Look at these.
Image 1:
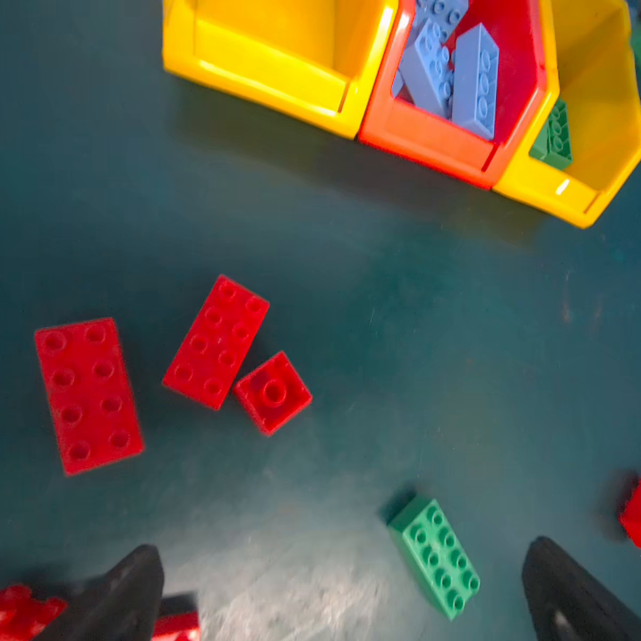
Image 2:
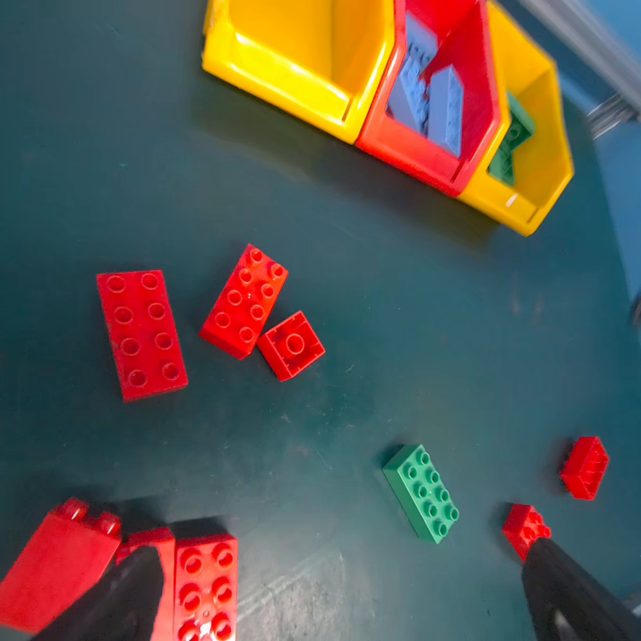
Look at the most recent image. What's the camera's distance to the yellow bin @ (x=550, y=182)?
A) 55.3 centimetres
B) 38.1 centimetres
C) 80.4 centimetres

B

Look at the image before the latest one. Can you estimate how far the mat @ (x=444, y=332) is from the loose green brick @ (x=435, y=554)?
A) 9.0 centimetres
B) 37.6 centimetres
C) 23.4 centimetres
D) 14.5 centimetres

D

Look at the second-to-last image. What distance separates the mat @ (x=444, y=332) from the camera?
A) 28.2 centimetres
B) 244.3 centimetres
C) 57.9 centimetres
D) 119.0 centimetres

A

